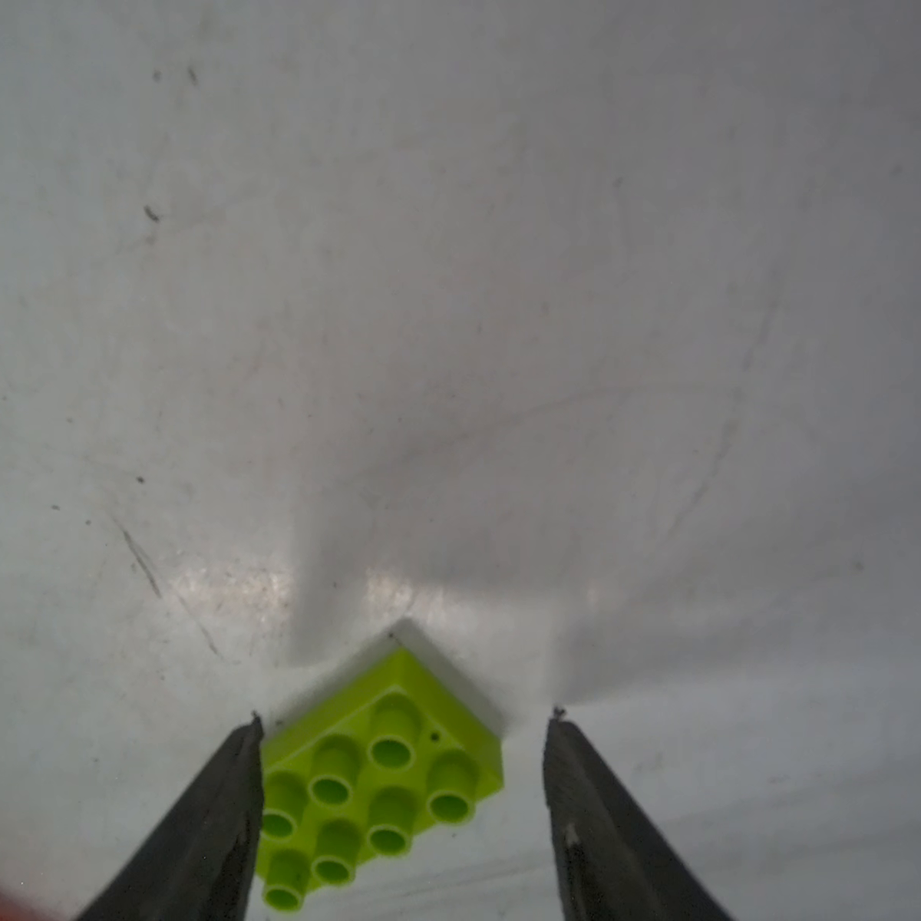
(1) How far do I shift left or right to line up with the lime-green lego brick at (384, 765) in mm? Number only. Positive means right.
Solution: -5
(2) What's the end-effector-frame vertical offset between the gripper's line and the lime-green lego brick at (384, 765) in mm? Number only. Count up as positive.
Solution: -4
